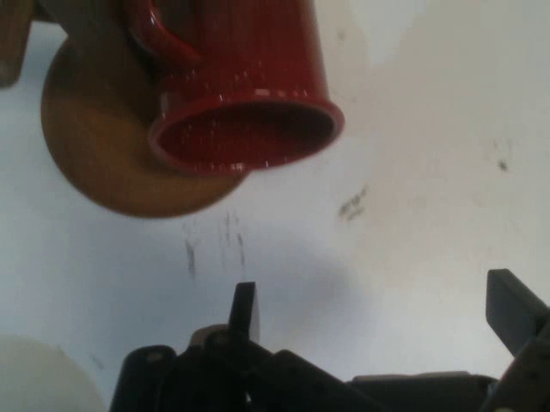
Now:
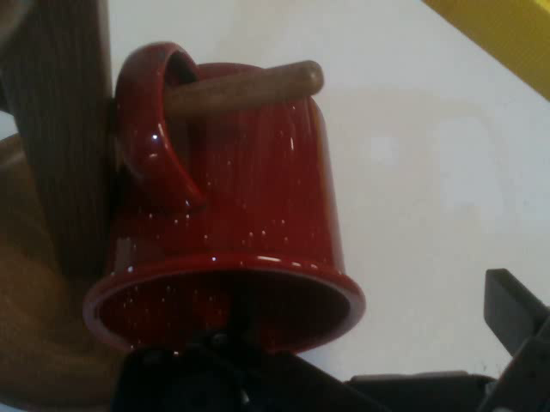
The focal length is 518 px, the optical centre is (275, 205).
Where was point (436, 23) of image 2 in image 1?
out of view
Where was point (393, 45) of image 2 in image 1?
out of view
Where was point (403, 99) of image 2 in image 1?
out of view
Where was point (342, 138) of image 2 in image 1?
out of view
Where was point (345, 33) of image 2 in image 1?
out of view
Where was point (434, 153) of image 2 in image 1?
out of view
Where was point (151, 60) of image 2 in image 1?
out of view
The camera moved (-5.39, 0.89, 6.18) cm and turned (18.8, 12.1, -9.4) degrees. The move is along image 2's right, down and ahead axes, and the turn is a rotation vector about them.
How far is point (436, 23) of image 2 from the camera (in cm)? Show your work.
Same point in image 1: out of view, so can't triangulate
Estimated depth ~ 43.6 cm
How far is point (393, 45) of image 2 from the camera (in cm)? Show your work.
Same point in image 1: out of view, so can't triangulate
Estimated depth ~ 41.2 cm
